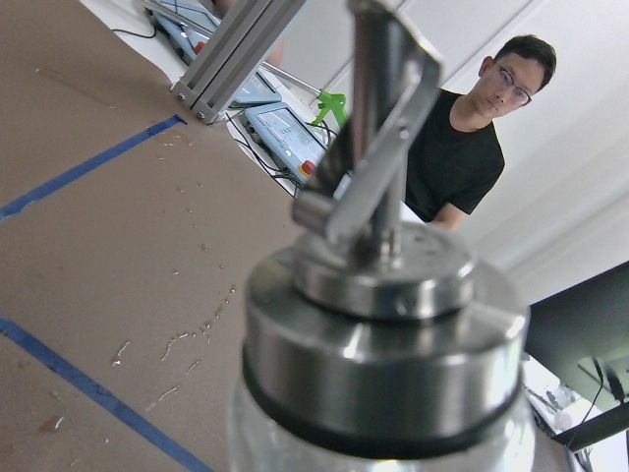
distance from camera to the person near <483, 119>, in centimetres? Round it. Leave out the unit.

151

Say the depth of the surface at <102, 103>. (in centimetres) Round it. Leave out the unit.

47

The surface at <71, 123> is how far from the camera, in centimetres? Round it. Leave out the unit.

43

